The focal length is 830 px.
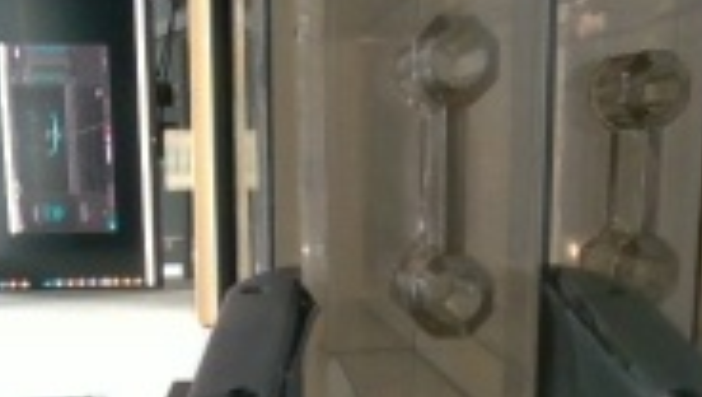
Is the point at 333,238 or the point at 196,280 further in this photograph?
the point at 196,280

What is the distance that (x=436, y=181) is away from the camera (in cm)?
9.4

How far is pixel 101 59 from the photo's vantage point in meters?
1.628

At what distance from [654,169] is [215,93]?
36.74 inches

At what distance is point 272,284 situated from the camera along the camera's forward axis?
10.0 centimetres

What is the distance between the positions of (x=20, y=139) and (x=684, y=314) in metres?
1.664

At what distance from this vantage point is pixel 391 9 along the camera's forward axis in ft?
0.304

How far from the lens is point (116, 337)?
1.269 m

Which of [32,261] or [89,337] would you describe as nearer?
[89,337]

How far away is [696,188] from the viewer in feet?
0.413

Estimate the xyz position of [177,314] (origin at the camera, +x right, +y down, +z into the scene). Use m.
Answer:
(-0.300, 0.202, 1.409)

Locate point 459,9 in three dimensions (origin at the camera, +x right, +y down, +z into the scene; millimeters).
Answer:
(12, -20, 93)

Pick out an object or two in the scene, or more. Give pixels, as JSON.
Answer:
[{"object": "clear dumbbell-shaped drawer handle", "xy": [444, 177]}]

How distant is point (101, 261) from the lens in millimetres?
1661

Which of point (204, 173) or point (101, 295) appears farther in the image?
point (101, 295)

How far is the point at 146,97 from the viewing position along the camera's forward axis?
64.44 inches
